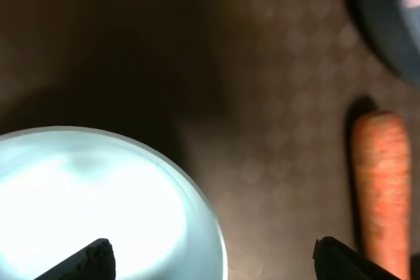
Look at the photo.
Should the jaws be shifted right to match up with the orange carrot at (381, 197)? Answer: Yep.
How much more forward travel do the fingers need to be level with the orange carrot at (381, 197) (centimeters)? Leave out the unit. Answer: 5.6
